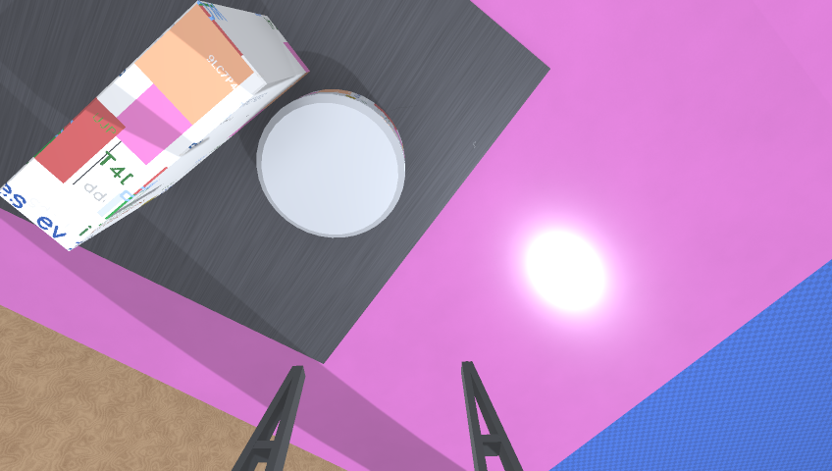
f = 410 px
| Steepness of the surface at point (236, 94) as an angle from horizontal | 0 degrees |
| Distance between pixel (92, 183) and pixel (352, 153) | 12 cm |
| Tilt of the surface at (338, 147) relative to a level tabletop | 0 degrees |
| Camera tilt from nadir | 25 degrees |
